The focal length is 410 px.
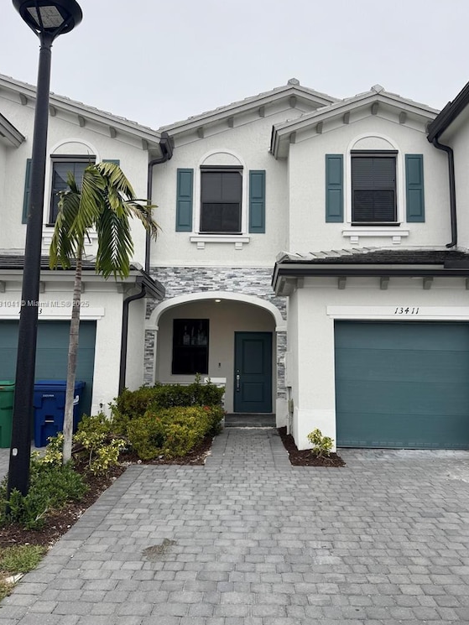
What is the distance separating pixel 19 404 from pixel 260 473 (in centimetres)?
355

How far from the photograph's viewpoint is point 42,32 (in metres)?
4.79

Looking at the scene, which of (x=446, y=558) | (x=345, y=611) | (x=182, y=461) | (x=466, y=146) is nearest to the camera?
(x=345, y=611)

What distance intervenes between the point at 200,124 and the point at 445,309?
287 inches

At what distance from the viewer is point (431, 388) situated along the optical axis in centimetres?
756

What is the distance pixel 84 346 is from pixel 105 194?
377 centimetres

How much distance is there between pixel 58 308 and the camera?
8.57 meters

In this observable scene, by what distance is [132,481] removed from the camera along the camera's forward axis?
19.4ft

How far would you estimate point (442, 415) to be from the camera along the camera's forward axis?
7.51 meters

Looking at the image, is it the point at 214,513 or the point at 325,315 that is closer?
the point at 214,513

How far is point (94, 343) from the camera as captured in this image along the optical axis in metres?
8.54

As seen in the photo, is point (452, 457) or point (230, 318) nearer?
point (452, 457)

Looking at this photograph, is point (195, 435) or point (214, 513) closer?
point (214, 513)

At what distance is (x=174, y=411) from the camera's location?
7.89 m

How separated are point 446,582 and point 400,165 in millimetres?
8829

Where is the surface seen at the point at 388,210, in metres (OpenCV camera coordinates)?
(3.73, -2.48, 9.77)

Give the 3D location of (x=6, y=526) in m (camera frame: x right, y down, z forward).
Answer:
(-2.33, 2.18, 4.33)

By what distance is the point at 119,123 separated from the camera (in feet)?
32.4

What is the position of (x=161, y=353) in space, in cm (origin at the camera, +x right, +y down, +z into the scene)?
(-209, 118, 1192)

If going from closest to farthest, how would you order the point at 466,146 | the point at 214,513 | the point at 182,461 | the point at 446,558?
the point at 446,558, the point at 214,513, the point at 182,461, the point at 466,146

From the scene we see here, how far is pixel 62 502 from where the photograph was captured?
4870 mm

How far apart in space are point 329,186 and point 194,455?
6.67 meters

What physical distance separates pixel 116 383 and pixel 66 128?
6.73 metres
